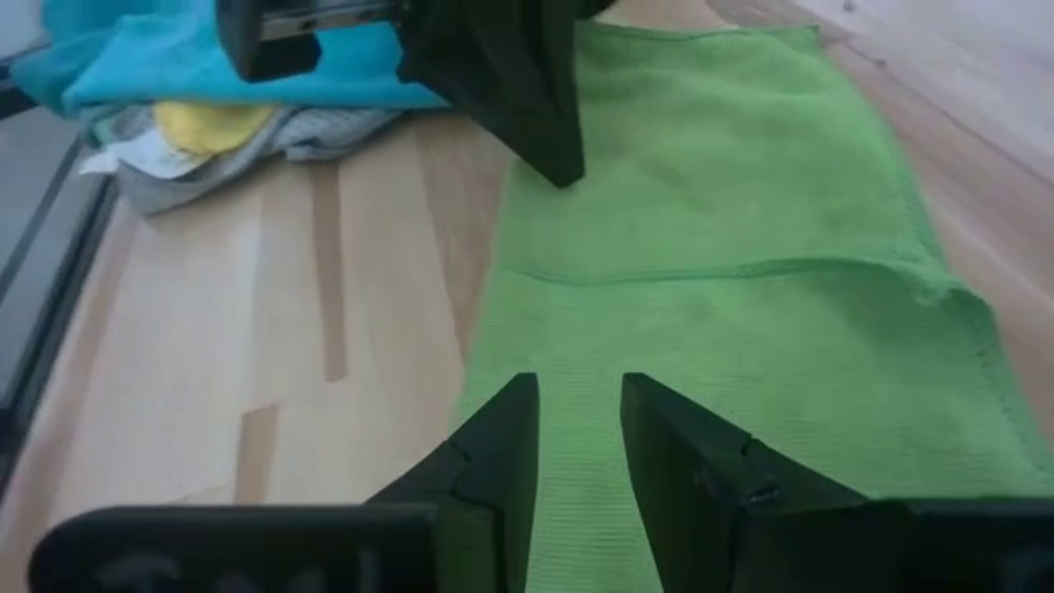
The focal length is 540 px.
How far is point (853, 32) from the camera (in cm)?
25.2
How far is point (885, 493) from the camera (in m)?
0.13
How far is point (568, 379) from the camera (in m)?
0.17
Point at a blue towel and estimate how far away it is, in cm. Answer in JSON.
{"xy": [134, 51], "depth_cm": 32.8}
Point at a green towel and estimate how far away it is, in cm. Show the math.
Position in the image: (730, 269)
Edge pixels: (474, 344), (931, 230)
Apparent span = sqrt((931 - 474)^2 + (344 - 230)^2) = 471 px
True span ≈ 15.7 cm
Distance = focal length * true span / apparent span = 540 * 15.7 / 471 = 18.0 cm
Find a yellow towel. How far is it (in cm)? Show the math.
Position in the image: (206, 129)
Edge pixels: (159, 127), (258, 130)
Apparent span = sqrt((258 - 159)^2 + (130 - 127)^2) = 99 px
True span ≈ 5.6 cm
Distance = focal length * true span / apparent span = 540 * 5.6 / 99 = 30.5 cm
